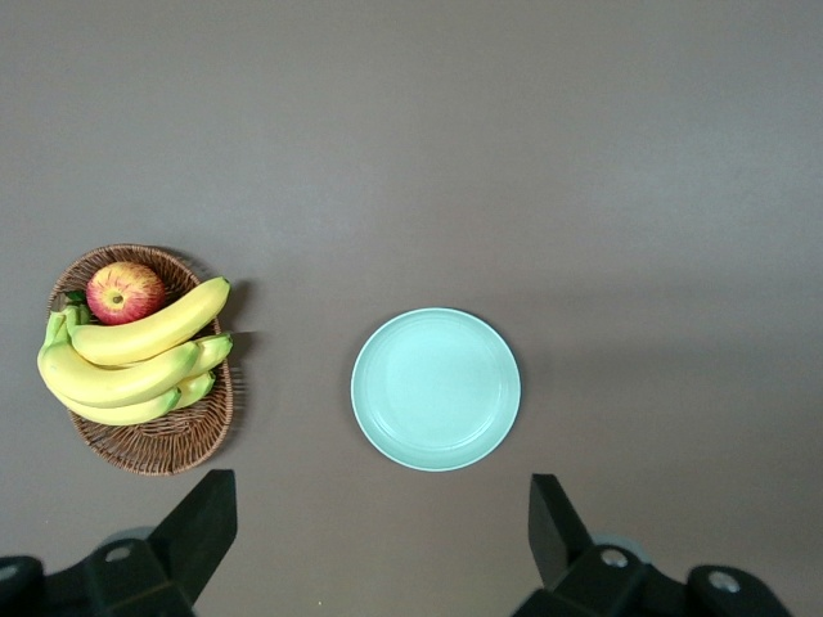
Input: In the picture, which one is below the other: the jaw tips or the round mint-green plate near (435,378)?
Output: the jaw tips
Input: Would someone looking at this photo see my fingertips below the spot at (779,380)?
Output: yes
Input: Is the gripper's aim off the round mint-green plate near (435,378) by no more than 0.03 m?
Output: no
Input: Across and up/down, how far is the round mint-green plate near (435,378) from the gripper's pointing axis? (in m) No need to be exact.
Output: right by 0.03 m, down by 0.05 m
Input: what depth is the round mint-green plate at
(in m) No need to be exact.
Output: 0.61 m
